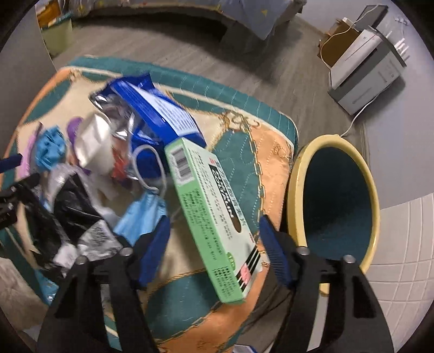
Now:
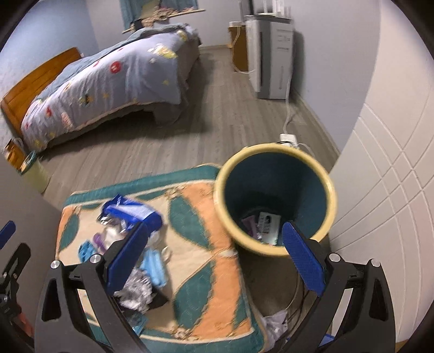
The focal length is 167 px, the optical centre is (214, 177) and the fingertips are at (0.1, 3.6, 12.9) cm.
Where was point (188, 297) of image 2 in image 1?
[182, 299]
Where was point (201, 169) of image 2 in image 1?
[284, 119]
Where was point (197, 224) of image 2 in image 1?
[253, 191]
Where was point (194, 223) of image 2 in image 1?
[248, 187]
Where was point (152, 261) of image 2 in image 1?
[150, 219]
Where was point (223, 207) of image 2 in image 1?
[301, 194]
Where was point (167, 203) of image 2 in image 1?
[220, 130]
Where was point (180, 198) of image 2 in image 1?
[245, 136]
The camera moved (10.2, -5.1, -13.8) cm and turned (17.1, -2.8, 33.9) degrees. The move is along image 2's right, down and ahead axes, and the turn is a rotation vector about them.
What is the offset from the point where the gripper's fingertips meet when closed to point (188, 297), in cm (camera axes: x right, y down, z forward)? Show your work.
Match in image 1: (182, 299)
Lens distortion: too large to triangulate
Depth ≈ 23.1 cm
Right of the camera ≈ -4.5 cm
Down from the camera ≈ 20.5 cm
Offset = (right, down, depth) - fingertips = (-4.5, 20.5, 23.1) - (0.1, 3.6, 12.9) = (-4.6, 16.9, 10.2) cm
Between the fingers? no
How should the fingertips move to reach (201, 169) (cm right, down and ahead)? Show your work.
Match in image 1: (284, 119)
Lens distortion: large, but it mostly cancels out here
With the camera's turn undone = (284, 119) rotated by (-17.1, 2.8, -33.9) degrees = (259, 139)
Parallax in x = 259 - 201 = 58 px
Pixels from centre = 259 - 214 = 45 px
Depth = (focal length * move right - pixels from centre * move ahead) / parallax = (167 * 10.2 - 45 * (-13.8)) / 58 = (1703.4 - (-621)) / 58 = 2324.4 / 58 = 40.1 cm
Right of the camera = (x - centre x) * depth / focal length = (201 - 214) * 40.1 / 167 = -3.1 cm
Down from the camera = (y - centre y) * depth / focal length = (169 - 177) * 40.1 / 167 = -1.9 cm
Offset = (right, down, depth) - fingertips = (-3.1, -1.9, 40.1) - (0.1, 3.6, 12.9) = (-3.2, -5.5, 27.2) cm
Between the fingers? no
